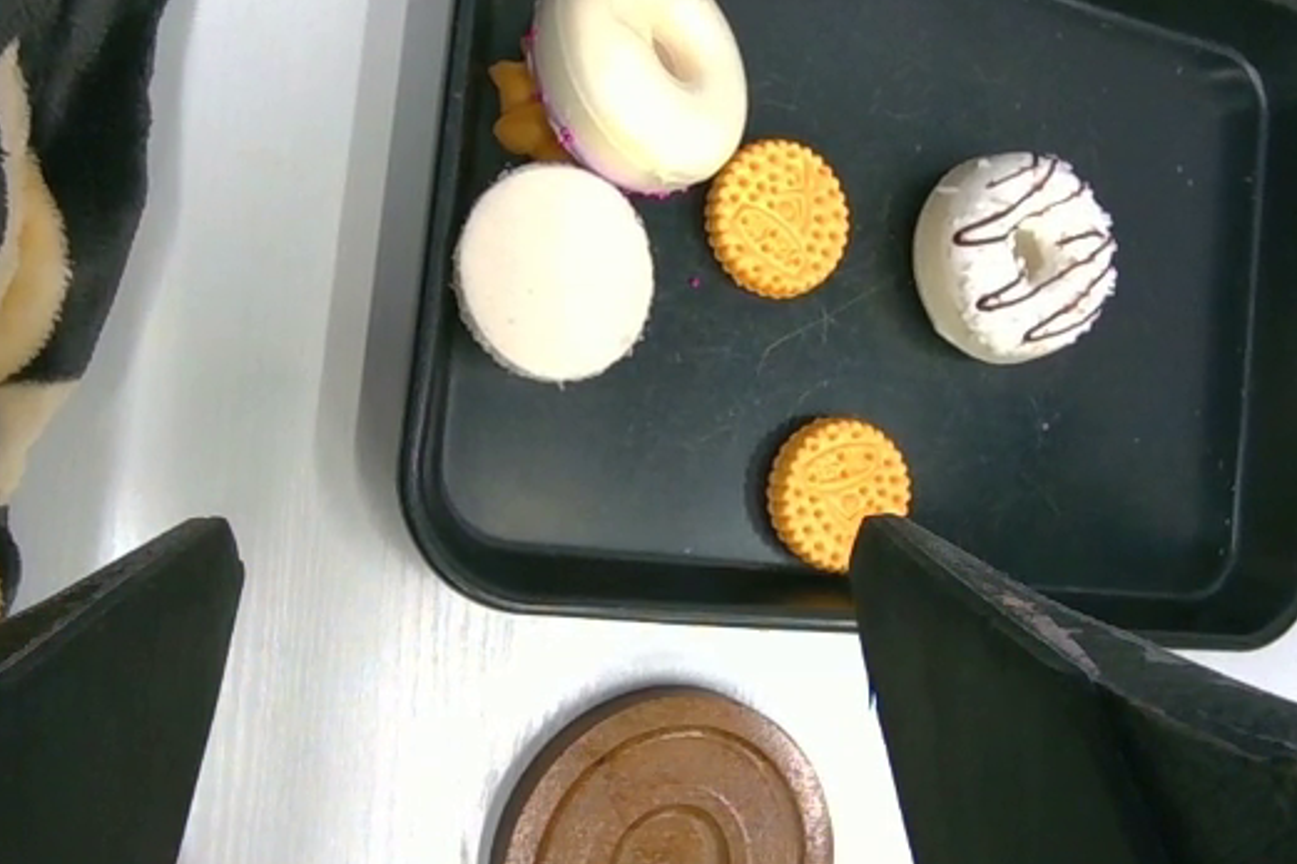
Query: Would light from a torch held at the drizzled white pastry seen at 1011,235 have to travel left or right across the picture to reach the round cookie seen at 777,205?
Result: left
Query: After mirroring the image top-to-bottom, is the drizzled white pastry on the right or left side?
Result: right
Query: Sliding the black rectangular tray seen at 962,26 straight sideways out of the frame, which way is the shorter trip, left or right?
Result: right
